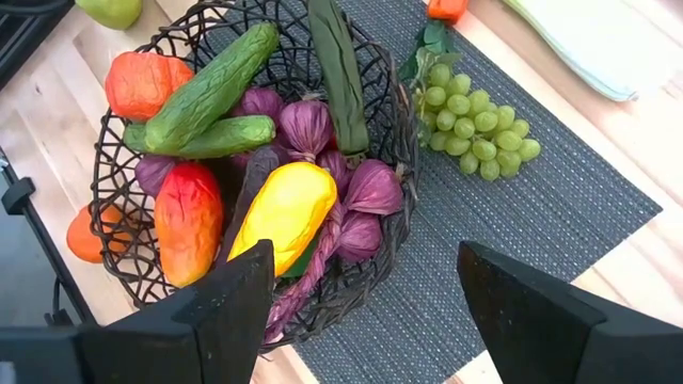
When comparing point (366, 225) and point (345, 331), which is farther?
point (345, 331)

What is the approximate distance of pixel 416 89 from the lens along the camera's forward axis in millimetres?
307

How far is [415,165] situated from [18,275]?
59.3 centimetres

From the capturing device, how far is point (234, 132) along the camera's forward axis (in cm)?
29.6

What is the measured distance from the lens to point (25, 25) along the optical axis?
508mm

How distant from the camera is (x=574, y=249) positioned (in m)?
0.32

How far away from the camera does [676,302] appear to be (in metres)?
0.30

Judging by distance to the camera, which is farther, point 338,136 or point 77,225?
point 77,225

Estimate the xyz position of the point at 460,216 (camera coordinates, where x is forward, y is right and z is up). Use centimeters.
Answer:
(34.6, 12.3, -2.0)

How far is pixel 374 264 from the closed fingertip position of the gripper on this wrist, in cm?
19.5

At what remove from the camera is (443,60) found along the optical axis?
12.35 inches

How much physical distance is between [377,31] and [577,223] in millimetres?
282

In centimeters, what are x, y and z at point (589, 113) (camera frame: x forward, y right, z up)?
(32.3, 23.7, 7.8)

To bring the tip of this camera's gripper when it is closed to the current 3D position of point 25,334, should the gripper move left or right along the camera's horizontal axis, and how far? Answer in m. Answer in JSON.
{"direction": "left", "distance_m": 0.042}

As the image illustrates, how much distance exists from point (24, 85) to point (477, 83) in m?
0.65

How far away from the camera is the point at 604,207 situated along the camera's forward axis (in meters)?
0.31

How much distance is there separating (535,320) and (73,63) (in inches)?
25.51

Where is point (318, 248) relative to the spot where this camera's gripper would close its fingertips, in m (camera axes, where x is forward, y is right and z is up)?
(0.165, -0.026, -0.022)

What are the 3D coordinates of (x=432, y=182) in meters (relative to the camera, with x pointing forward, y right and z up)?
(0.356, 0.097, 0.014)

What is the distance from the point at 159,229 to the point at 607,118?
430 millimetres

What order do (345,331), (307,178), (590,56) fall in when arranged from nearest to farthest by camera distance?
(307,178)
(590,56)
(345,331)

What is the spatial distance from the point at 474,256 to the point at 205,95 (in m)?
0.26

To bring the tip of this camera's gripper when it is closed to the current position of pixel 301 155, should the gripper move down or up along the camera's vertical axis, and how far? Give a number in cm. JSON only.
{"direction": "up", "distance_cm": 5.4}

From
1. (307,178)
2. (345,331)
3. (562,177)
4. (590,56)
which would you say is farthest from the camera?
(345,331)

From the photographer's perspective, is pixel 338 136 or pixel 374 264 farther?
pixel 374 264

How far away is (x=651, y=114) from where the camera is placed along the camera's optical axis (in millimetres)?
311

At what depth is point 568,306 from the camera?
0.211 feet
